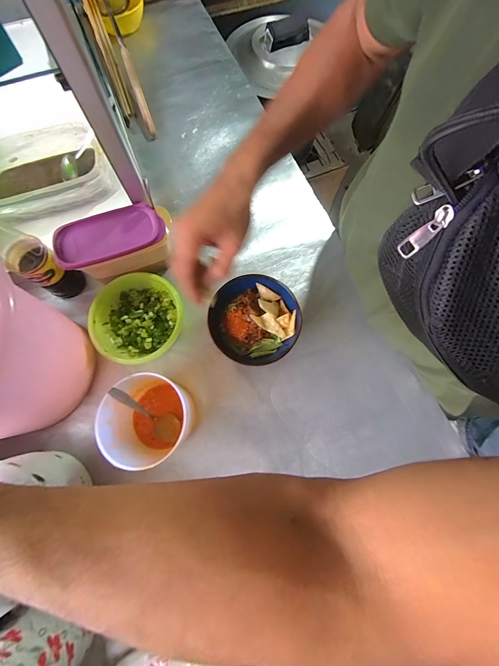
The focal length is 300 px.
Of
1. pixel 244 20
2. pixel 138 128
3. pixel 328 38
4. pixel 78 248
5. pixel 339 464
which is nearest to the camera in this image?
pixel 328 38

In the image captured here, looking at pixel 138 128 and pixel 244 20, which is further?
pixel 244 20

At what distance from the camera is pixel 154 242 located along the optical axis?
0.47 metres

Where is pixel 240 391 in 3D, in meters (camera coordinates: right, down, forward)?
(-0.018, 0.094, 0.552)

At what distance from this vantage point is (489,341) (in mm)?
212

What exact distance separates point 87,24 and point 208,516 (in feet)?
3.81

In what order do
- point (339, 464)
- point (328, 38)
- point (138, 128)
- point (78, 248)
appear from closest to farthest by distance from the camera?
point (328, 38) → point (78, 248) → point (339, 464) → point (138, 128)

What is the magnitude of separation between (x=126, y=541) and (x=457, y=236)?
0.25m

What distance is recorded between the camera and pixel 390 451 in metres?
0.54

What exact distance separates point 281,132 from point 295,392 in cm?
40.8

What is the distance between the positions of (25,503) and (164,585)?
9.6 cm

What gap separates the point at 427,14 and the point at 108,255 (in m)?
0.47

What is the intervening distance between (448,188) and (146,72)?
0.85 m

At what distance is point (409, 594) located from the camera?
151 mm

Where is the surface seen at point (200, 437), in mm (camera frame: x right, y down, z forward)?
(-86, 166, 534)

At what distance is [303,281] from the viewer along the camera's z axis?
1.938 ft

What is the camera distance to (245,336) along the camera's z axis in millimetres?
511

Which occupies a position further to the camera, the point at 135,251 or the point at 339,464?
the point at 339,464

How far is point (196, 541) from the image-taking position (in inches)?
6.73

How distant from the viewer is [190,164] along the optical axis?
0.64 m

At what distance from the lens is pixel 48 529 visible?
6.91 inches

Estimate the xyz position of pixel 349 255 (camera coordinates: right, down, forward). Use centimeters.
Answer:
(15.6, -12.8, 46.4)

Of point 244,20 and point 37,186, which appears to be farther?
point 244,20
